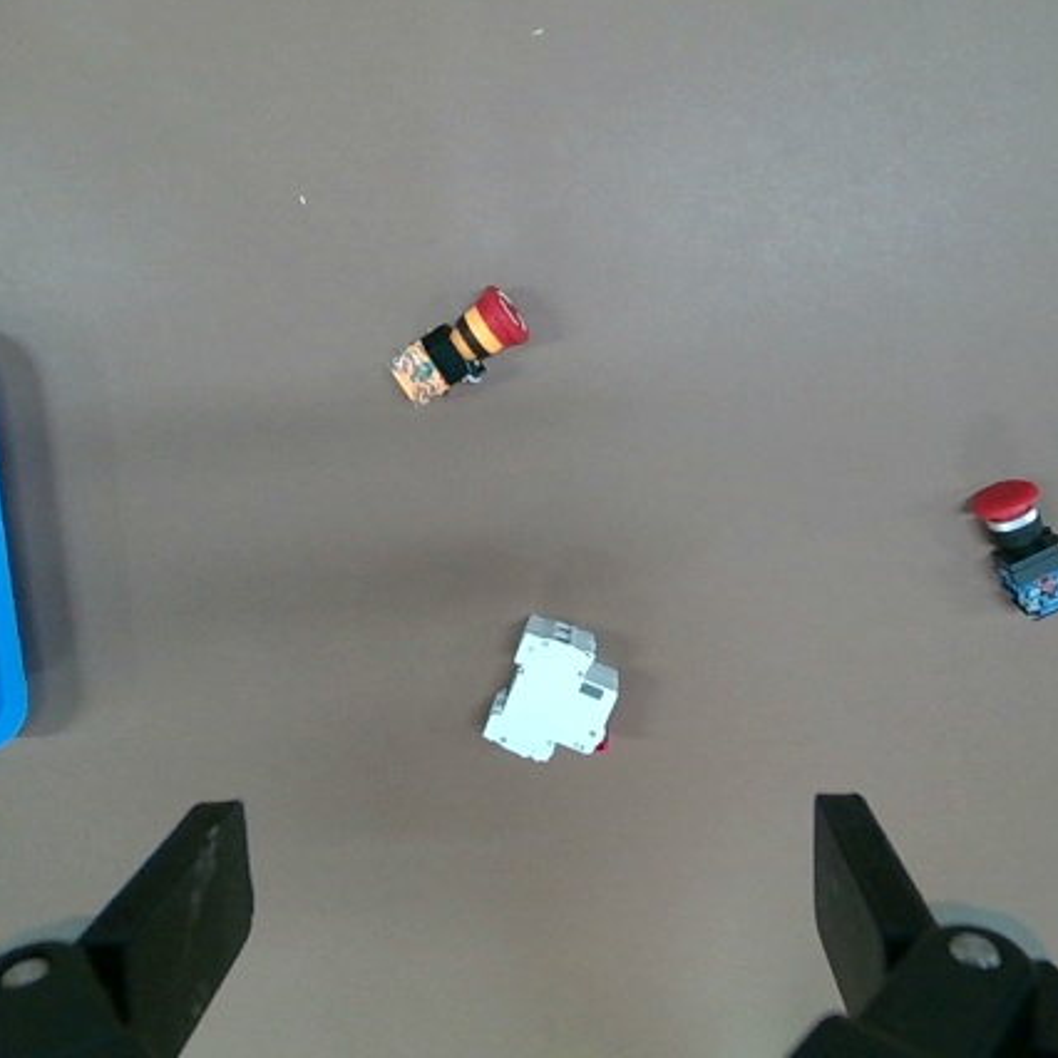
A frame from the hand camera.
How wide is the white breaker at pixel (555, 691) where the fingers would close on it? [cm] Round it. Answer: 6
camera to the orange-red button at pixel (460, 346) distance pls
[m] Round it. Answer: 0.55
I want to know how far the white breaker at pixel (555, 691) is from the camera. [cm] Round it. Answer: 58
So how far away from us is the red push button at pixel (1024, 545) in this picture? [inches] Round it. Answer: 22
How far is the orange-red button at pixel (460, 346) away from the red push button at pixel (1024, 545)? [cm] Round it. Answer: 35
